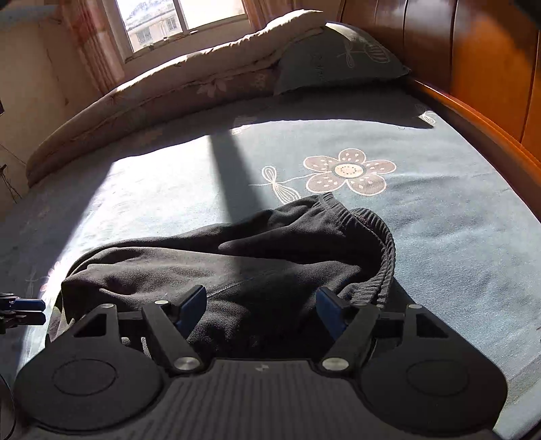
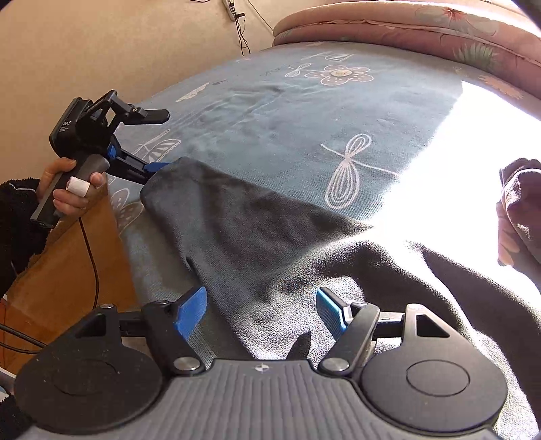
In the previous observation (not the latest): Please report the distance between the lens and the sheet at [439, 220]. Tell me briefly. Maybe 9.9 inches.
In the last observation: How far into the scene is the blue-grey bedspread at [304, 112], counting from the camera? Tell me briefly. Around 14.5 inches.
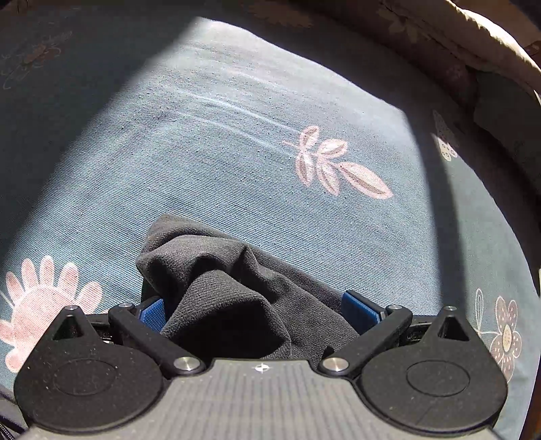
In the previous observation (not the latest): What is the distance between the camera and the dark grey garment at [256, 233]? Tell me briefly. The depth is 8.7 inches.
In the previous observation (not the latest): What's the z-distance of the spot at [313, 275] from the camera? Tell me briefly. It's about 7.0 inches away.
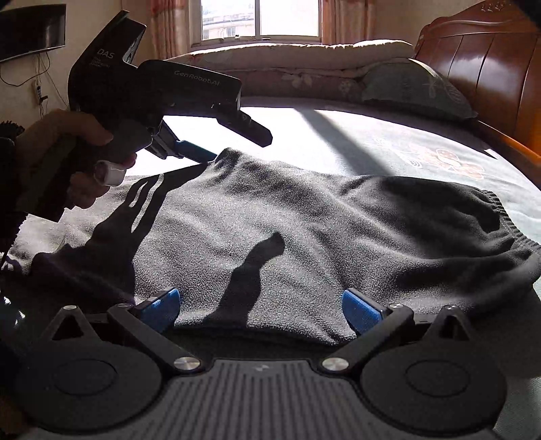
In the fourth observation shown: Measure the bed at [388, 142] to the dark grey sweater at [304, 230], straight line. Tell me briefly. Roughly 11.8 inches in a straight line.
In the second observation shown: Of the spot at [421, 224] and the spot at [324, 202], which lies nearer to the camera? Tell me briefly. The spot at [421, 224] is closest.
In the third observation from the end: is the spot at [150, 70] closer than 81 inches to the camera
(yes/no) yes
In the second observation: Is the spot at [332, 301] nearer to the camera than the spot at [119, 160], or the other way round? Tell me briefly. The nearer one is the spot at [332, 301].
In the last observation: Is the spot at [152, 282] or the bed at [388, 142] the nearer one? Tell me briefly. The spot at [152, 282] sits closer.
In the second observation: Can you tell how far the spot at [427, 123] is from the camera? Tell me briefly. 10.9 inches, roughly.
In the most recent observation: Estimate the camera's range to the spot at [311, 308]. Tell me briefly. I'd say 4.9 inches.
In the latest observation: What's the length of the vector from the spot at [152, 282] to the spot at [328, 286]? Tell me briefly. Looks like 4.1 inches.
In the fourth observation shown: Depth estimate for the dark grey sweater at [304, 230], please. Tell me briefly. Approximately 6.8 inches.
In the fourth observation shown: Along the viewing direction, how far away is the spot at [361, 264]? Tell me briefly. Looks like 5.7 inches.
